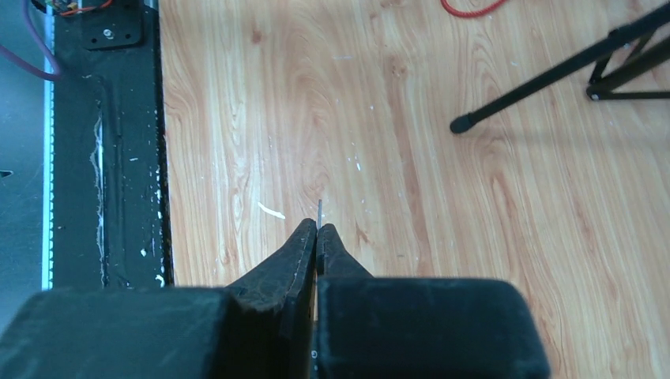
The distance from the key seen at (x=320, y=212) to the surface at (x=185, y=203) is 14.9 centimeters.
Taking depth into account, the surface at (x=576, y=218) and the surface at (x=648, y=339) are 13.5 centimeters apart.
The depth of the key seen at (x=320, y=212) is 36.5 centimeters.
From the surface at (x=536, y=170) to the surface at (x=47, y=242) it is 53.9 centimeters.
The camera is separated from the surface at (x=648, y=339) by 34.0 centimeters.
